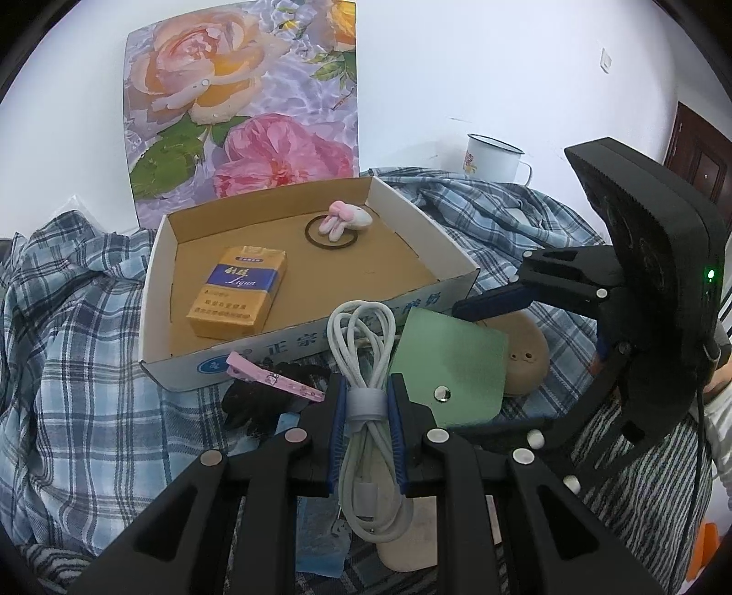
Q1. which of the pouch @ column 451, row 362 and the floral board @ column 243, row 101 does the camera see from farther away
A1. Looks like the floral board.

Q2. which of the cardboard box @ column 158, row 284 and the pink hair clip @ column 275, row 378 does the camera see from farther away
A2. Looks like the cardboard box.

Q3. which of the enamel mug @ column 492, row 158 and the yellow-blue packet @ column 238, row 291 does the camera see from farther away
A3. Looks like the enamel mug.

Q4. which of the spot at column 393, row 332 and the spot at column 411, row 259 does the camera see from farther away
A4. Looks like the spot at column 411, row 259.

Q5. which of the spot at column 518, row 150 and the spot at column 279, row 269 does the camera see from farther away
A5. Looks like the spot at column 518, row 150.

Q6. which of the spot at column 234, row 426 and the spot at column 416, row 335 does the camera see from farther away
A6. Looks like the spot at column 416, row 335.

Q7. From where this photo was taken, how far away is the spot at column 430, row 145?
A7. The camera is 46.1 centimeters from the spot at column 430, row 145.

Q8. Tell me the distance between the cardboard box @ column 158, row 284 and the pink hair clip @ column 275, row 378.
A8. Looks like 13.1 centimeters.

